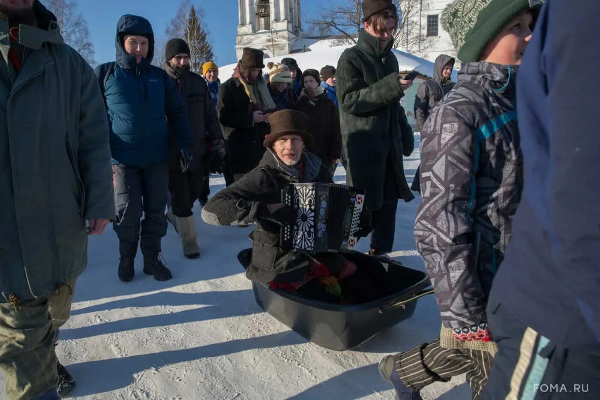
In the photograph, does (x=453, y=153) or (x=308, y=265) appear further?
(x=308, y=265)

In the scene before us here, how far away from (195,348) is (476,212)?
1.86 m

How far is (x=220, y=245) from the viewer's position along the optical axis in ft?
14.6

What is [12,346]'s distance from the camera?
1.72m

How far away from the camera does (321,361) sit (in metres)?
2.47

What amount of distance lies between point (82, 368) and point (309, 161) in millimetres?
1813

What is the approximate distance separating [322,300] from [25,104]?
6.39 ft

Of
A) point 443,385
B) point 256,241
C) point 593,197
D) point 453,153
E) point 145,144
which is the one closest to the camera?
point 593,197

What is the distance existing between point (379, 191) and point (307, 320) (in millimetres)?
1369

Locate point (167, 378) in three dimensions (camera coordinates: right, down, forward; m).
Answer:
(-0.70, 0.94, 2.34)

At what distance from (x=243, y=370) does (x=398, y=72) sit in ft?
7.32

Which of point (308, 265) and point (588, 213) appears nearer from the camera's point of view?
point (588, 213)

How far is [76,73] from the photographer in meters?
1.89

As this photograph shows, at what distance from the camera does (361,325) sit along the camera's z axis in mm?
2357

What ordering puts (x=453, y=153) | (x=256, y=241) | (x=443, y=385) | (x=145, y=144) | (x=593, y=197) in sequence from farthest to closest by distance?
(x=145, y=144) > (x=256, y=241) > (x=443, y=385) > (x=453, y=153) > (x=593, y=197)

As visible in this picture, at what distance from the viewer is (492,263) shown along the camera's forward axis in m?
1.51

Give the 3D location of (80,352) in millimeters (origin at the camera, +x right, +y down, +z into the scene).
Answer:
(-1279, 886, 2588)

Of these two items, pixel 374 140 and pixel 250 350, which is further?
pixel 374 140

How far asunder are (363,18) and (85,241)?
2.53m

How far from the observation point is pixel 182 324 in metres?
2.92

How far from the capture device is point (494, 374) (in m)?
1.13

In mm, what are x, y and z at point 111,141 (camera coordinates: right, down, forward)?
(-1413, -441, 3334)

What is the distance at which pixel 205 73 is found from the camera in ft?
24.6
